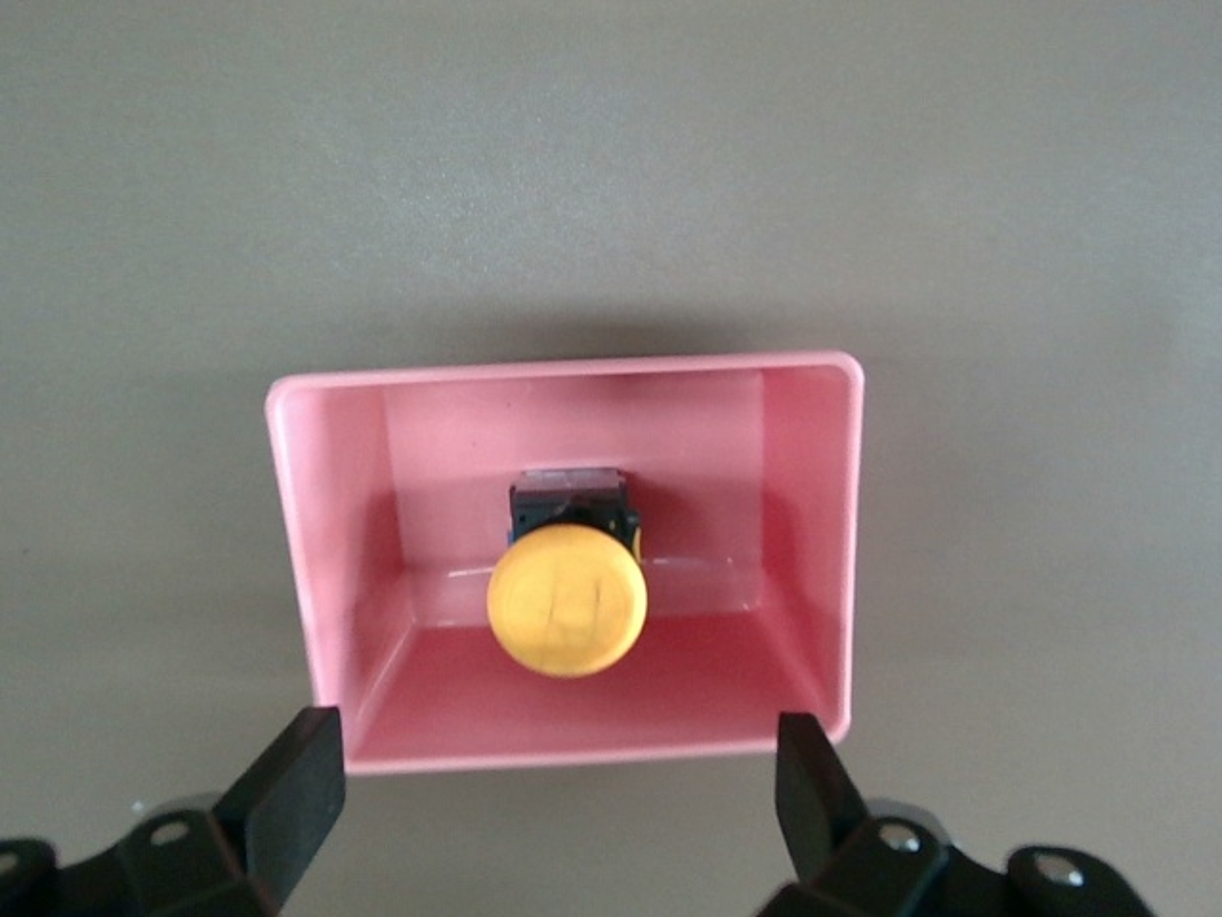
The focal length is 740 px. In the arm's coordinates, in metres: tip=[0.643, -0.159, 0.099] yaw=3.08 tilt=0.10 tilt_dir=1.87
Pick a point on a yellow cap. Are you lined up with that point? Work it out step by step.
Yellow cap: at (566, 591)
Going straight down, the gripper lands at: (568, 682)
Offset right in the picture: about 0.001 m
Offset up in the picture: about 0.024 m
Picture right, in the arm's axes = (cos(yaw), sin(yaw)) = (cos(3.08), sin(3.08)) = (-0.998, 0.062)
Picture up, in the arm's axes = (-sin(yaw), cos(yaw)) = (-0.062, -0.998)
Move = offset right * picture right + offset up * picture up = 0.001 * (-0.998, 0.062) + 0.024 * (-0.062, -0.998) = (-0.002, -0.024) m
New position = tip + move = (0.643, -0.159) + (-0.002, -0.024) = (0.641, -0.183) m
Distance to move = sqrt((-0.002)^2 + (-0.024)^2) = 0.024 m
Lined up (within 0.02 m)? 0.024 >= 0.02, so no
